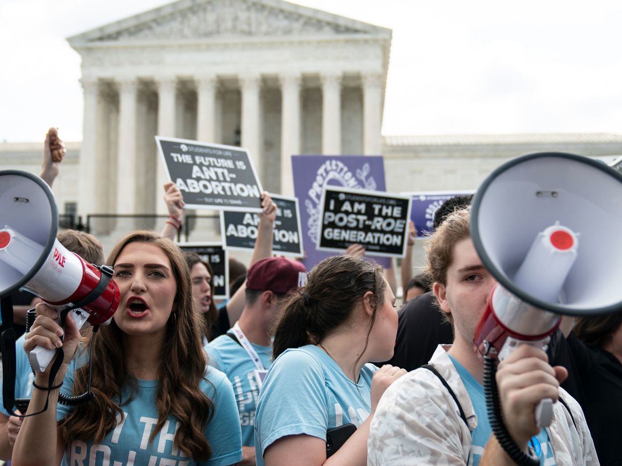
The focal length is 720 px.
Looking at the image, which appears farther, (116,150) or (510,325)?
(116,150)

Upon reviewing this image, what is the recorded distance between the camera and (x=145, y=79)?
43509 millimetres

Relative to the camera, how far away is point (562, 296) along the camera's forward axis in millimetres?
1501

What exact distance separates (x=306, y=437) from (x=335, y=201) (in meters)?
5.60

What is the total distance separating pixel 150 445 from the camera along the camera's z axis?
2623 mm

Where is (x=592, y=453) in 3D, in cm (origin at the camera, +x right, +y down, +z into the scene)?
(88, 69, 225)

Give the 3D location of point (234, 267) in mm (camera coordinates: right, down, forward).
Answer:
(-935, 413, 8679)

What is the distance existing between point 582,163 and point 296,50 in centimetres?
4301

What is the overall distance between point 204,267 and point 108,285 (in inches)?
136

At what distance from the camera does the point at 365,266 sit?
117 inches

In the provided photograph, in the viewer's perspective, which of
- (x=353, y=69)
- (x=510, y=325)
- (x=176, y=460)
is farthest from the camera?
(x=353, y=69)

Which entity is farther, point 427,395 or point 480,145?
point 480,145

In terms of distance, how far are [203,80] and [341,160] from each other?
35138 mm

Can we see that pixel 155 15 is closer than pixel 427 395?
No

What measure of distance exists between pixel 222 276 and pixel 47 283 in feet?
22.7

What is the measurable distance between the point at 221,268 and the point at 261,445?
652cm

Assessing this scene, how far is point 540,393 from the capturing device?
1.45 metres

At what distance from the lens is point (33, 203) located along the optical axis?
2.09 metres

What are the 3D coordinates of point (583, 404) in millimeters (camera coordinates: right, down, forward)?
(1576, 996, 4184)

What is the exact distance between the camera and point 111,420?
262cm

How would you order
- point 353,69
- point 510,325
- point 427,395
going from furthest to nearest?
1. point 353,69
2. point 427,395
3. point 510,325

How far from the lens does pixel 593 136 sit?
51012mm

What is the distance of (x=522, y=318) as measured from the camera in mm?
1440
